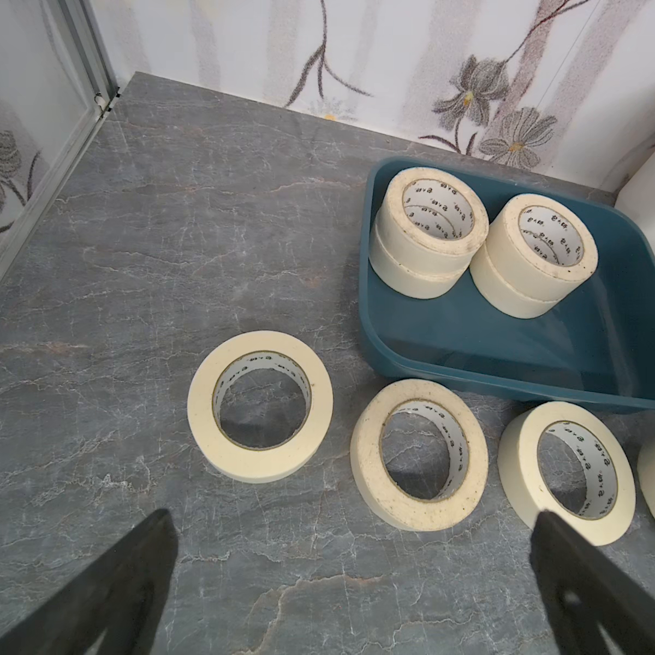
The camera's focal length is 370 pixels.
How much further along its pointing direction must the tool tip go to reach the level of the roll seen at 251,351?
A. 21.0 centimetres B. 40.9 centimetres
A. 21.0 centimetres
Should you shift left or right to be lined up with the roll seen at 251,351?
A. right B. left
B. left
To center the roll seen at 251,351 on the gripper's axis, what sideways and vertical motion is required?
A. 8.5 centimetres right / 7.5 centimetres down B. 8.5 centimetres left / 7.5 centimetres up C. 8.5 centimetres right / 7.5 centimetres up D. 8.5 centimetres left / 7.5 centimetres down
D. 8.5 centimetres left / 7.5 centimetres down
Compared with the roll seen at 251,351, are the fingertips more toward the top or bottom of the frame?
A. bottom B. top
A. bottom
